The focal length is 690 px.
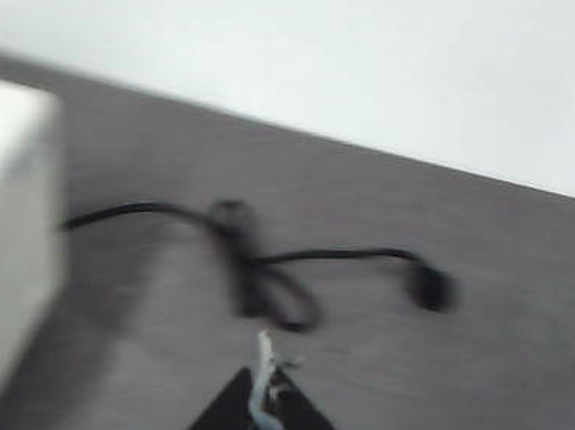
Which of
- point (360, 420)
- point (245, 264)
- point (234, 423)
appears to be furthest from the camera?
point (245, 264)

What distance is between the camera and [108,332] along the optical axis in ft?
1.764

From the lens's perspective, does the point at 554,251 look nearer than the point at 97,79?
Yes

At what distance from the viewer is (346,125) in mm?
756

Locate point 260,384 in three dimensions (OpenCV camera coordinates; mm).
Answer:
(-5, 29, 116)

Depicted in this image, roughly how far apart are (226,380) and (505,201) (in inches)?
15.00

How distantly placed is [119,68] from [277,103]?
0.586 feet

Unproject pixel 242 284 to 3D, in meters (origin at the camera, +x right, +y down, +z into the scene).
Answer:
(-0.039, 0.060, 0.594)

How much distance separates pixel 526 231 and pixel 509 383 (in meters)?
0.200

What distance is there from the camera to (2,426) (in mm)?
466

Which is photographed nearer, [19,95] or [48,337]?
[19,95]

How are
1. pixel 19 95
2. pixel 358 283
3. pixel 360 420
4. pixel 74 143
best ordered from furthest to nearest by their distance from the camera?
pixel 74 143 > pixel 358 283 > pixel 360 420 > pixel 19 95

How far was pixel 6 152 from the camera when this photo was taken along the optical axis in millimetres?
373

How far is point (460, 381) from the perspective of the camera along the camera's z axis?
56.6 cm

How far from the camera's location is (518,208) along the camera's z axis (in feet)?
2.445

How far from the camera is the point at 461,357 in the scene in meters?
0.584

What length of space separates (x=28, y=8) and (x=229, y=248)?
34.9cm

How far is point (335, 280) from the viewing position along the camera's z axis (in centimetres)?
62.3

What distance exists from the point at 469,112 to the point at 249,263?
0.295m

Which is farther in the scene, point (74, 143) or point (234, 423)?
point (74, 143)

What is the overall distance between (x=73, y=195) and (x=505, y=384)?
0.414m

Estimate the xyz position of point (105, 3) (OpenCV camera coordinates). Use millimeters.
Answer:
(-186, -215, 715)

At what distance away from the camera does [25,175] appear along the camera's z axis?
401 mm
